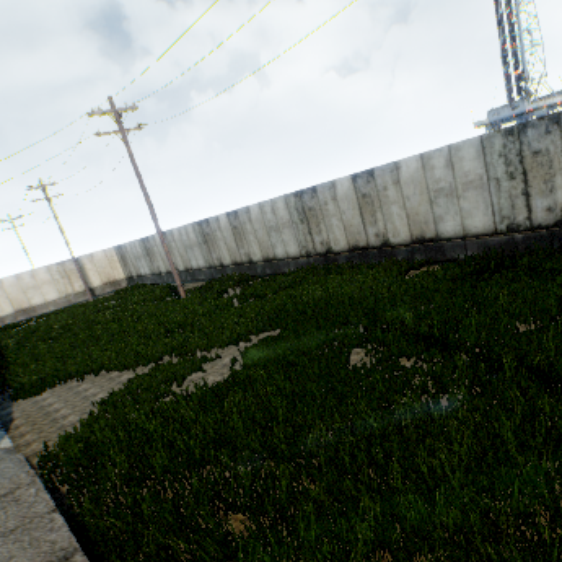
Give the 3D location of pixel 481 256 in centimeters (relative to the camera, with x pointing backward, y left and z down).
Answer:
(-1601, -624, -72)

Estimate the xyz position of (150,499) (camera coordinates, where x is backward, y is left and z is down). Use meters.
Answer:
(-7.19, 1.84, 3.10)

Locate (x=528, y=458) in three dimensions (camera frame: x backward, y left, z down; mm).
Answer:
(-5301, -2755, 1957)

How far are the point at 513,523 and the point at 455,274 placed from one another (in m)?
10.9

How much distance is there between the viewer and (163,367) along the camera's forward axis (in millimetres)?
14197

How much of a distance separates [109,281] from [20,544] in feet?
150

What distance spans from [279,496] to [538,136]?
498 inches

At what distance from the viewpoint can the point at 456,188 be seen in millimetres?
17117

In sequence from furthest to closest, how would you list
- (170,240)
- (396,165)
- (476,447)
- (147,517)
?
1. (170,240)
2. (396,165)
3. (147,517)
4. (476,447)

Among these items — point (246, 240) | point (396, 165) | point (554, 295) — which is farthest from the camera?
point (246, 240)

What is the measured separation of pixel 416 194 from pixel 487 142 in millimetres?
3337

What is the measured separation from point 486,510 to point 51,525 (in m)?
5.12

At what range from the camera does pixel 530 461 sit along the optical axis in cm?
526

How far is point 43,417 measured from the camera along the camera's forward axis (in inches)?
552

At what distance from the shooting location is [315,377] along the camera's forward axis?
9734 millimetres

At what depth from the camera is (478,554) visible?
4271mm

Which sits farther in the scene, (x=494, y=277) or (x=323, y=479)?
(x=494, y=277)

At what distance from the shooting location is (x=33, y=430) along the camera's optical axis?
13.1 m

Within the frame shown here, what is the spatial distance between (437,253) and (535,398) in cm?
1253

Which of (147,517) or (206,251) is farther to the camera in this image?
(206,251)

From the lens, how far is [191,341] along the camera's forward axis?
16619 millimetres

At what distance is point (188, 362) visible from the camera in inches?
576

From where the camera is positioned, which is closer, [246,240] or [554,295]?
[554,295]
